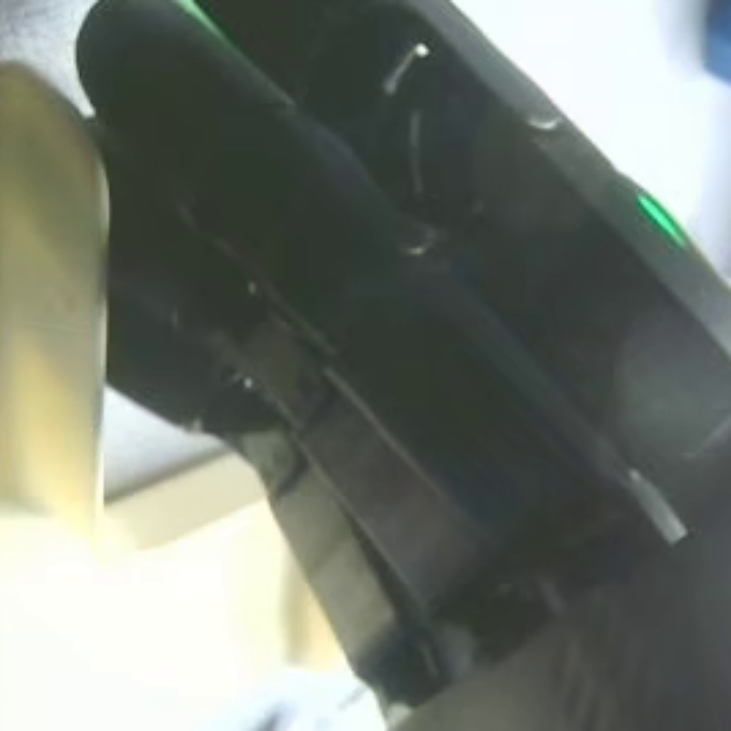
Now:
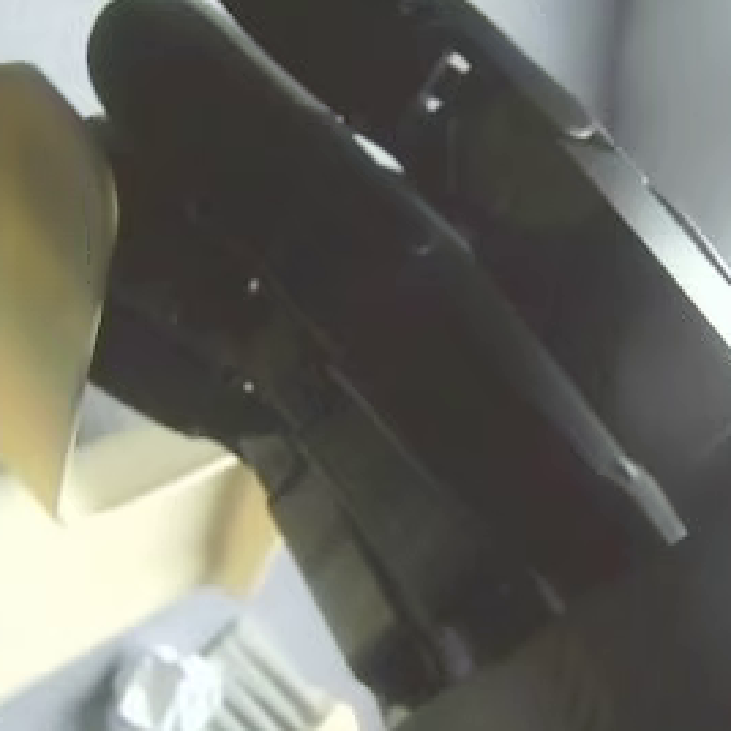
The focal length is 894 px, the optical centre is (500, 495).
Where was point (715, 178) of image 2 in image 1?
out of view
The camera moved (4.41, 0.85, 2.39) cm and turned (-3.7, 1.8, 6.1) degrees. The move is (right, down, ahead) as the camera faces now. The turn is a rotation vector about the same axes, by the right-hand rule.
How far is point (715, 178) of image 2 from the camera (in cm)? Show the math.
In image 1: out of view, so can't triangulate
Depth ≈ 36.7 cm
